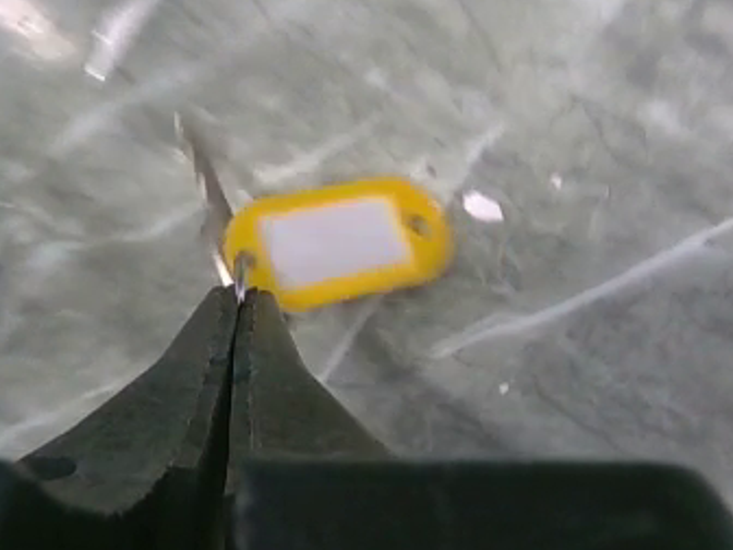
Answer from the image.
[request] how far the point at (83, 374) from the point at (607, 367)
[centimetres] A rough figure will do. Reply in plain English.
[reply] Around 12 cm, point to point.
[request] Give me the range from the camera to the point at (18, 92). [centimetres] A rough figure will do. Reply in plain English.
[reply] That's 19 cm.
[request] Tell me the distance from the viewpoint to the point at (282, 186). [centimetres] A rough figure will do. Reply in plain English.
[reply] 18 cm from the camera.
[request] What depth does the camera see the point at (131, 228) at? [centimetres] A rough figure will do. Reply in plain English.
[reply] Maybe 19 cm.
[request] Taking depth into account, what's the distance between the point at (18, 92) and the point at (321, 123)? [centimetres] A rough figure will do. Reply in plain English.
[reply] Roughly 7 cm.
[request] Guess how far the point at (367, 94) is from the lens. [centimetres] A rough figure will do. Reply in plain English.
[reply] 18 cm, roughly.
